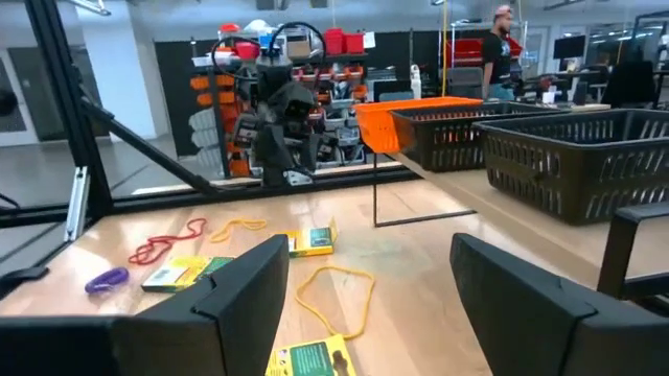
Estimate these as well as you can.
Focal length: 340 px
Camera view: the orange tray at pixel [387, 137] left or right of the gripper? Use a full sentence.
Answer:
Horizontally, the orange tray at pixel [387, 137] is offset from the gripper to the right.
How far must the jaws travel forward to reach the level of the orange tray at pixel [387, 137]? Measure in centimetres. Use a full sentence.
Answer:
In the gripper's forward direction, the gap from the tips to the orange tray at pixel [387, 137] measures 33.1 cm.
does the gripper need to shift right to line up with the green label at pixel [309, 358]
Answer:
no
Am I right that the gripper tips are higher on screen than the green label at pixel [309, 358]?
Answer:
Yes.
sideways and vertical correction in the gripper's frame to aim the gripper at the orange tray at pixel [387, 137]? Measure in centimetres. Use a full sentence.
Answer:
The in-plane displacement from the gripper axis to the orange tray at pixel [387, 137] amounts to 5.2 cm right and 3.2 cm down.
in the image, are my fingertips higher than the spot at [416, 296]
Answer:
Yes.
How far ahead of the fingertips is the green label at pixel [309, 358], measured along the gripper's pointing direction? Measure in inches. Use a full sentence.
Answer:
Moving straight along its axis, the tool tip reaches the level of the green label at pixel [309, 358] after 5.5 in.
